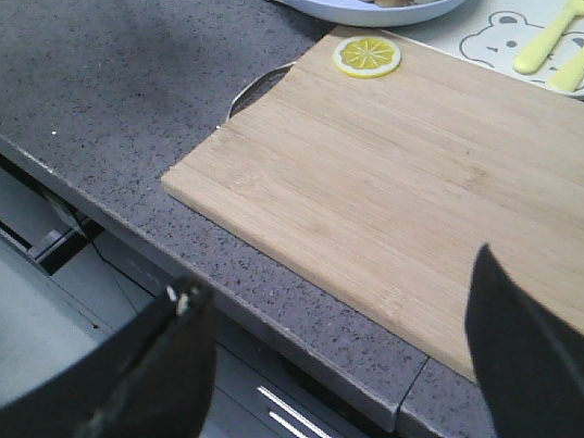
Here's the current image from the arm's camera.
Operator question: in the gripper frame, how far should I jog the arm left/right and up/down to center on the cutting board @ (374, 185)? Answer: 2.9 centimetres right, then 7.2 centimetres down.
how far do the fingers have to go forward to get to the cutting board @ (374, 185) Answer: 24.3 centimetres.
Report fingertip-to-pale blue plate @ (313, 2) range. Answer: 40.0 centimetres.
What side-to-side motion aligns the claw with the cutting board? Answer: 2.9 centimetres right.
